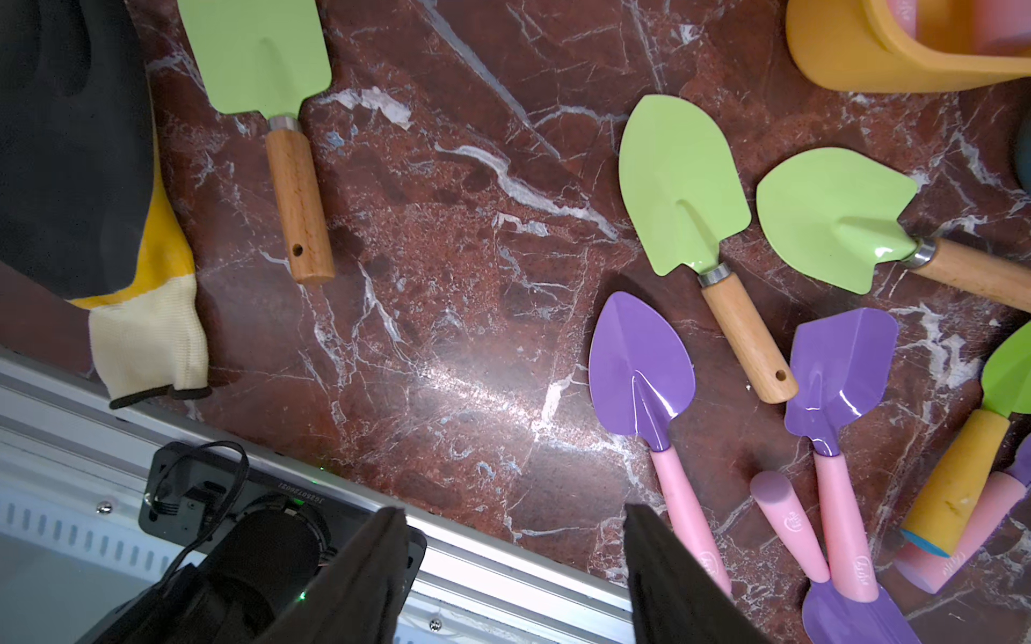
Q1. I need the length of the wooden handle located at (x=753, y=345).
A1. 7.9 cm

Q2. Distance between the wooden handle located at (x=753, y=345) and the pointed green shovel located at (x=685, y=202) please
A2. 9.3 cm

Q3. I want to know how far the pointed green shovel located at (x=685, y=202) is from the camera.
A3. 22.9 cm

